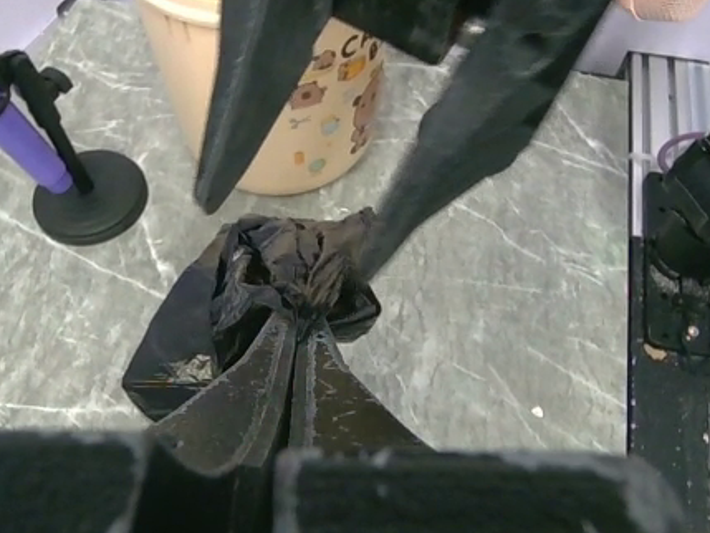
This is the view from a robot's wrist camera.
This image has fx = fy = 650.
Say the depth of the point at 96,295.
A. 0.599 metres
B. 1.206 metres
A
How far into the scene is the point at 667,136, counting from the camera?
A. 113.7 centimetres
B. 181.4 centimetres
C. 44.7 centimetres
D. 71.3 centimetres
D
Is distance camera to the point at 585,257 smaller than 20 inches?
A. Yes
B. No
B
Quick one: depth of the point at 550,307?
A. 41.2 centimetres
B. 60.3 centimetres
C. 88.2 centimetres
B
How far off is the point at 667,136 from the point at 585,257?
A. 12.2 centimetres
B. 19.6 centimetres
B
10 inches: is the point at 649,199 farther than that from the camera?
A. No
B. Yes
B
